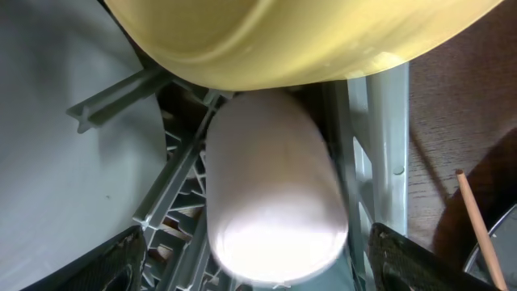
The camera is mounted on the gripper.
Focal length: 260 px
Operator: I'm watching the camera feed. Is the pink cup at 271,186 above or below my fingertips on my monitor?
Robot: above
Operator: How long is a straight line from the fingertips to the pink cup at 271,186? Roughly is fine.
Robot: 0.02 m
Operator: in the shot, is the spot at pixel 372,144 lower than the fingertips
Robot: no
